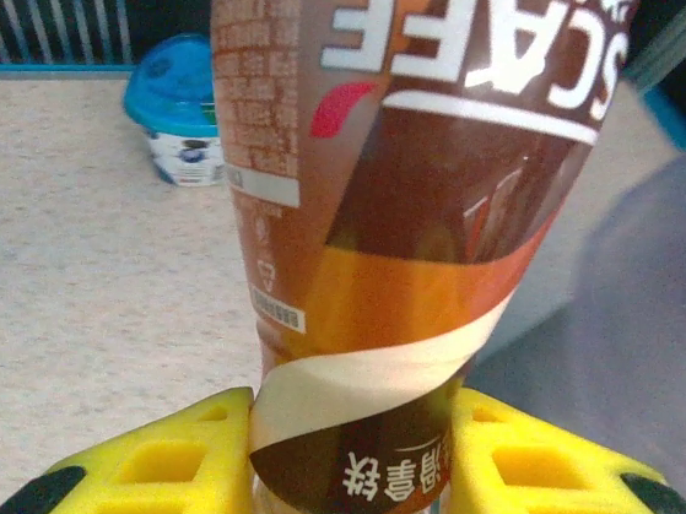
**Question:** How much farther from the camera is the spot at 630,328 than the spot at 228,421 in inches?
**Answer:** About 4 inches.

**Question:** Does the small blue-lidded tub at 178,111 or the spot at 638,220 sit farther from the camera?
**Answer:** The more distant is the small blue-lidded tub at 178,111.

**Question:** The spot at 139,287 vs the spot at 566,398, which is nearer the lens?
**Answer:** It looks like the spot at 566,398 is nearer.

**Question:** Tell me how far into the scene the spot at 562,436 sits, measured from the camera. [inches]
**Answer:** It's 3 inches away.

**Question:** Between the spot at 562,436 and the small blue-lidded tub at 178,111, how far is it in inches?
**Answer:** 14 inches or so.

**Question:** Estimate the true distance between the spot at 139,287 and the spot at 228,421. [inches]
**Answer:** ~13 inches

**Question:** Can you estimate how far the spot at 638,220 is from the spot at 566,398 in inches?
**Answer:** It comes to 3 inches.

